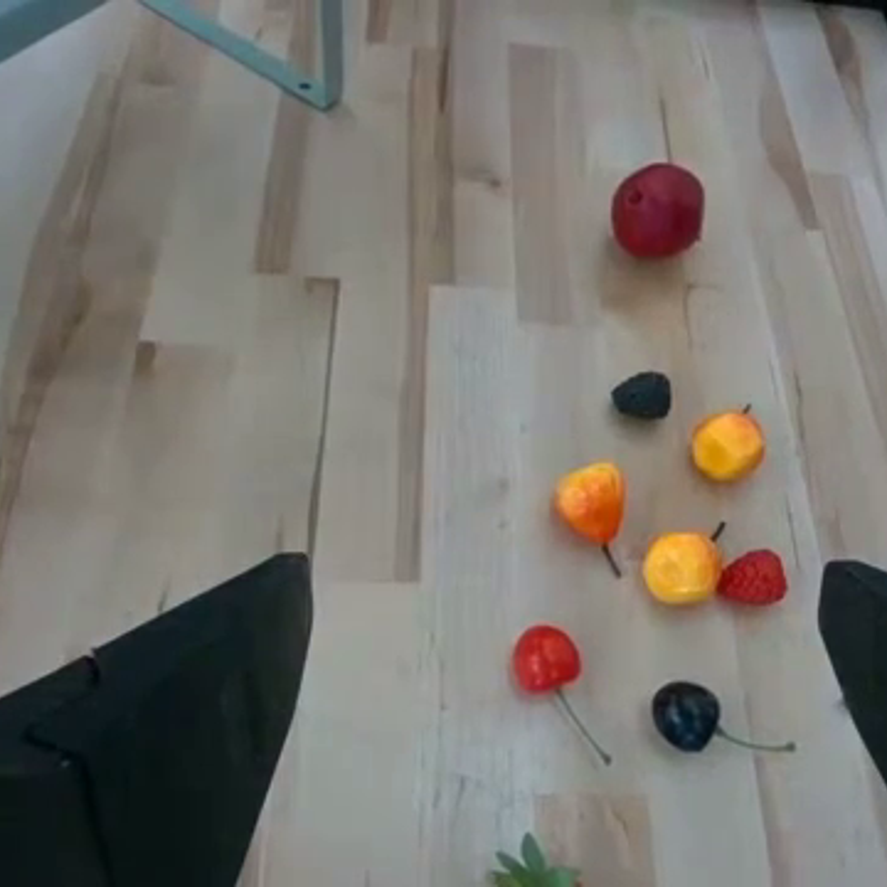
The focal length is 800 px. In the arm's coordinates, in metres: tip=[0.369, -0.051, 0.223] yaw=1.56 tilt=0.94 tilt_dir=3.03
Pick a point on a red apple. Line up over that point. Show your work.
Red apple: pixel (656, 205)
Where the gripper would land: (446, 829)
Error right in the image: about 0.087 m
Error up in the image: about 0.272 m
Image right, in the arm's axes = (cos(yaw), sin(yaw)) = (cos(1.56), sin(1.56)) = (0.011, 1.000)
Image up, in the arm's axes = (-sin(yaw), cos(yaw)) = (-1.000, 0.011)
Move = error right * image right + error up * image up = 0.087 * (0.011, 1.000) + 0.272 * (-1.000, 0.011) = (-0.271, 0.090) m
New position = tip + move = (0.369, -0.051) + (-0.271, 0.090) = (0.098, 0.039) m
Length of the move = sqrt((-0.271)^2 + 0.090^2) = 0.286 m
Lined up to begin with (within 0.02 m)? 0.286 >= 0.02, so no
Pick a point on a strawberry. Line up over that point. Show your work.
Strawberry: pixel (750, 582)
Where the gripper would land: (446, 829)
Error right in the image: about 0.118 m
Error up in the image: about 0.091 m
Image right, in the arm's axes = (cos(yaw), sin(yaw)) = (cos(1.56), sin(1.56)) = (0.011, 1.000)
Image up, in the arm's axes = (-sin(yaw), cos(yaw)) = (-1.000, 0.011)
Move = error right * image right + error up * image up = 0.118 * (0.011, 1.000) + 0.091 * (-1.000, 0.011) = (-0.090, 0.119) m
New position = tip + move = (0.369, -0.051) + (-0.090, 0.119) = (0.279, 0.068) m
Length of the move = sqrt((-0.090)^2 + 0.119^2) = 0.149 m
Lined up to begin with (within 0.02 m)? 0.149 >= 0.02, so no
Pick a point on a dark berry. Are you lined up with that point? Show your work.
Dark berry: pixel (641, 397)
Where the gripper would land: (446, 829)
Error right in the image: about 0.079 m
Error up in the image: about 0.177 m
Image right, in the arm's axes = (cos(yaw), sin(yaw)) = (cos(1.56), sin(1.56)) = (0.011, 1.000)
Image up, in the arm's axes = (-sin(yaw), cos(yaw)) = (-1.000, 0.011)
Move = error right * image right + error up * image up = 0.079 * (0.011, 1.000) + 0.177 * (-1.000, 0.011) = (-0.176, 0.081) m
New position = tip + move = (0.369, -0.051) + (-0.176, 0.081) = (0.193, 0.030) m
Length of the move = sqrt((-0.176)^2 + 0.081^2) = 0.194 m
Lined up (within 0.02 m)? 0.194 >= 0.02, so no
